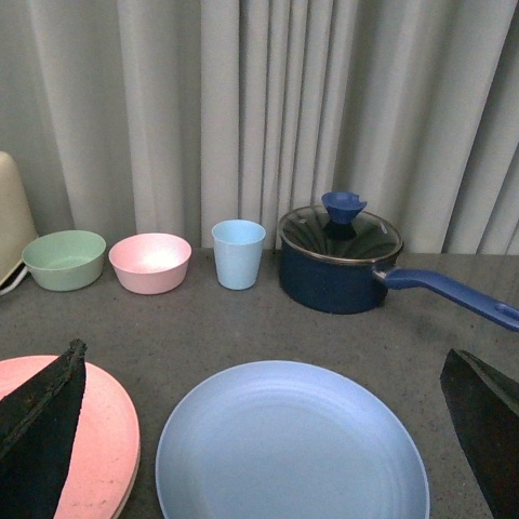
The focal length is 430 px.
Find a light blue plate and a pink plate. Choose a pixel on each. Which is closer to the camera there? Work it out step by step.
Light blue plate: pixel (271, 438), depth ≈ 39.8 cm
Pink plate: pixel (103, 467), depth ≈ 35.9 cm
Depths: 35.9 < 39.8
Closer to the camera: pink plate
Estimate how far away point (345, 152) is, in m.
0.667
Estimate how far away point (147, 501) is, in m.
0.350
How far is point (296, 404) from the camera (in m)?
0.430
